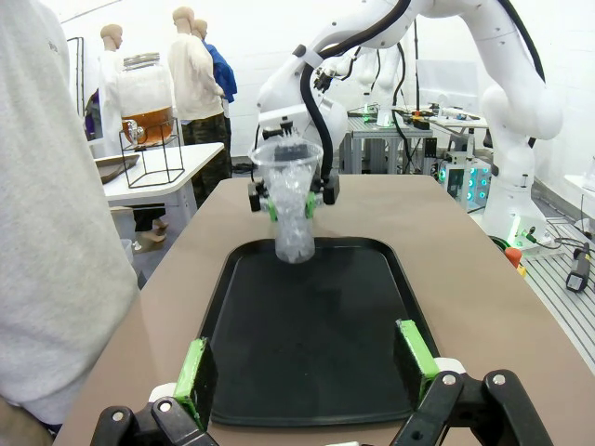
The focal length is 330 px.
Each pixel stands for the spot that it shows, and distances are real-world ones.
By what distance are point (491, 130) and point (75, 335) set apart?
92.9 cm

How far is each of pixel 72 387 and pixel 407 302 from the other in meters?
0.45

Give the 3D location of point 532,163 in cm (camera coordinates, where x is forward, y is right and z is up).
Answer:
(66.8, 55.0, 18.7)

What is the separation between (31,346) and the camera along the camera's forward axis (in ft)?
0.87

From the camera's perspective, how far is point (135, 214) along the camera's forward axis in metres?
2.45

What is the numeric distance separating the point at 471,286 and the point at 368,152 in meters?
2.46

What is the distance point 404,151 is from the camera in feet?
8.14

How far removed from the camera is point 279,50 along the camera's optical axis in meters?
3.40

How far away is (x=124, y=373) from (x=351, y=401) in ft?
0.84

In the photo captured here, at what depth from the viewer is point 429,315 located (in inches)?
15.89

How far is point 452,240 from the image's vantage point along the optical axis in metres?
0.57

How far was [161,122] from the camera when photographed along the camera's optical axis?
839 millimetres

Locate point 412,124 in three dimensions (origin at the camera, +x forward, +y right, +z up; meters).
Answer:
(2.377, 0.825, 0.897)

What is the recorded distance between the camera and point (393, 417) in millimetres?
278

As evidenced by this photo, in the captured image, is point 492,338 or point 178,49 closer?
point 492,338

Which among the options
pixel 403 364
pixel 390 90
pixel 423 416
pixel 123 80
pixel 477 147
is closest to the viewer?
pixel 423 416

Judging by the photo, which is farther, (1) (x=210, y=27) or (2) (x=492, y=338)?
(1) (x=210, y=27)

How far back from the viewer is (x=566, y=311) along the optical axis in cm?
51.5

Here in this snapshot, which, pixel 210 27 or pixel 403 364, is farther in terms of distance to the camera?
pixel 210 27

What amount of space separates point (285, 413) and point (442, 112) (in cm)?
267.0

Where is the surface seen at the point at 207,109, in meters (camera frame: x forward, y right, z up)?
(2.146, -0.672, 0.917)

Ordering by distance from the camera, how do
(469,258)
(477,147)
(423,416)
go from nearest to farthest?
(423,416) → (469,258) → (477,147)

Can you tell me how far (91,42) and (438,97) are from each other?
4.20 m
